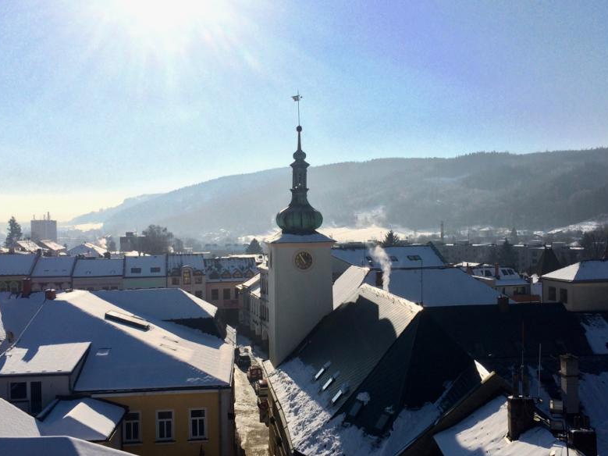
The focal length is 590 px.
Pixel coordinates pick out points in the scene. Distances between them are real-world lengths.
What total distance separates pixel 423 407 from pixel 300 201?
16.1 metres

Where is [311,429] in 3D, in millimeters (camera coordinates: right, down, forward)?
(235, 6791, 19814)

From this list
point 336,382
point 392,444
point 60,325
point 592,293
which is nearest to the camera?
point 392,444

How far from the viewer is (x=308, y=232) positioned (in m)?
30.9

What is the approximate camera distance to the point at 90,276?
6947 cm

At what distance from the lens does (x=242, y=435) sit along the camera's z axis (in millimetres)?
31361

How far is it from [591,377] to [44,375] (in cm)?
2012

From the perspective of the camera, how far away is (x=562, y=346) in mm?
28861

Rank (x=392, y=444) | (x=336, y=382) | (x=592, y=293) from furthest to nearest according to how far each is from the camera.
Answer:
(x=592, y=293)
(x=336, y=382)
(x=392, y=444)

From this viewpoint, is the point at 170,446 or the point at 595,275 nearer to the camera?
the point at 170,446

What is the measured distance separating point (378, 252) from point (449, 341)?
39.0 meters

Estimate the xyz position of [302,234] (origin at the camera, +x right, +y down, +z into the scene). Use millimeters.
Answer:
(-86, 352, 30594)

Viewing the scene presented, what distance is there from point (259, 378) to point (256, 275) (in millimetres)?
30114

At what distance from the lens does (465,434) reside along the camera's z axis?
15.3m

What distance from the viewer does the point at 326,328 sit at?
1118 inches

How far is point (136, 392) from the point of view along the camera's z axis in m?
23.3

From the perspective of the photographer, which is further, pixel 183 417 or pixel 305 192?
pixel 305 192

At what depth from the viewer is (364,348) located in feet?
73.3

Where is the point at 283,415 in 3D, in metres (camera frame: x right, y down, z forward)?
(-0.78, 7.21, 22.51)

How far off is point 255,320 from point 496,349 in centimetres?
3508

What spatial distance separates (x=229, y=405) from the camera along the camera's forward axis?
80.2ft

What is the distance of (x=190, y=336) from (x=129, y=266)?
42.8 metres
